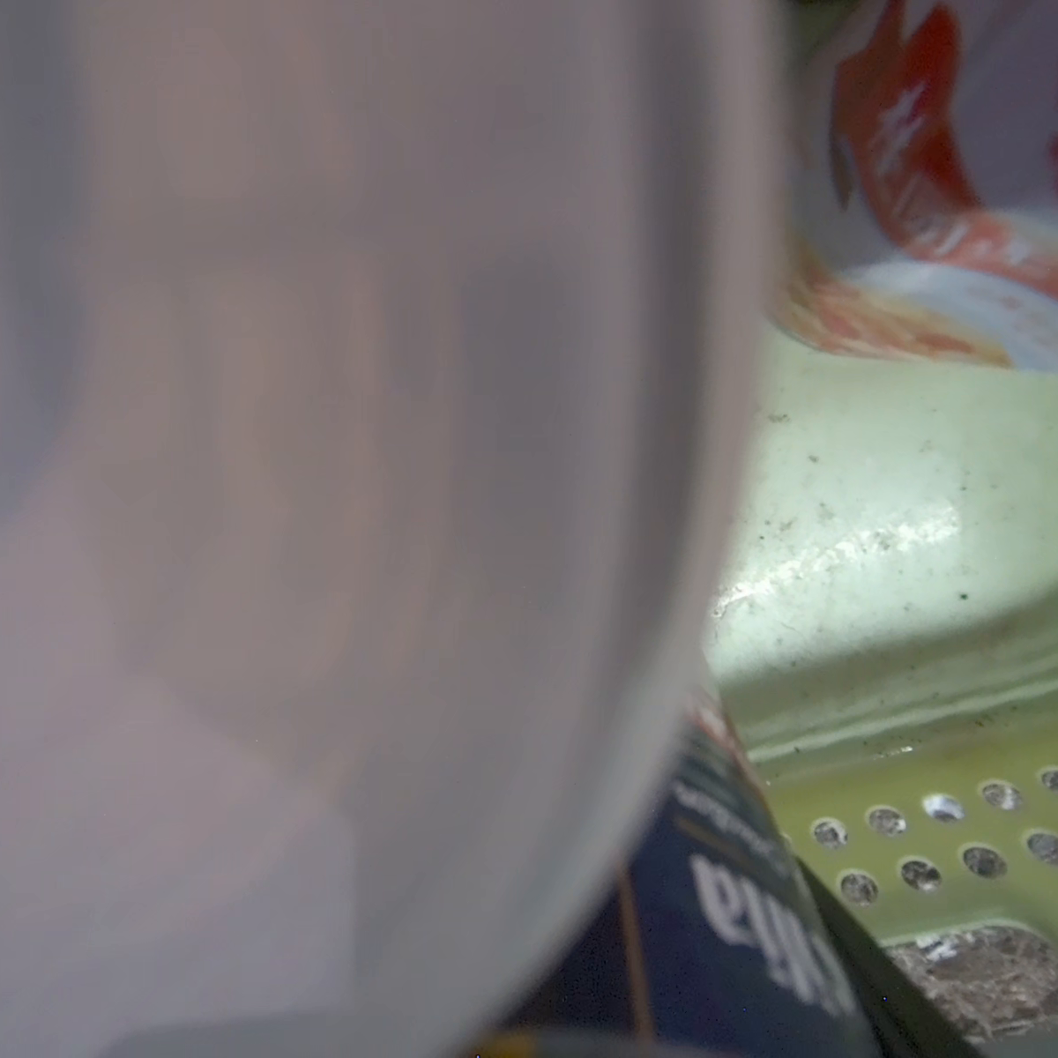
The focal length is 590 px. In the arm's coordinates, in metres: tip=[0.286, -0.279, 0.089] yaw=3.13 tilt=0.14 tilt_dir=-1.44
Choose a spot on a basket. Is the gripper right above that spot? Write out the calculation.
Basket: pixel (1054, 648)
Going straight down, the gripper lands at: (538, 628)
Gap right in the picture ≈ 0.139 m
Gap up in the picture ≈ -0.002 m
Picture right, in the arm's axes = (cos(yaw), sin(yaw)) = (cos(3.13), sin(3.13)) = (-1.000, 0.012)
Picture up, in the arm's axes = (-sin(yaw), cos(yaw)) = (-0.012, -1.000)
Move = gap right × picture right + gap up × picture up = 0.139 × (-1.000, 0.012) + (-0.002) × (-0.012, -1.000) = (-0.139, 0.004) m
Goal = tip + move = (0.286, -0.279) + (-0.139, 0.004) = (0.147, -0.275) m
Length of the move = √((-0.139)² + 0.004²) = 0.139 m
Lined up (within 0.02 m)? 0.139 ≥ 0.02, so no
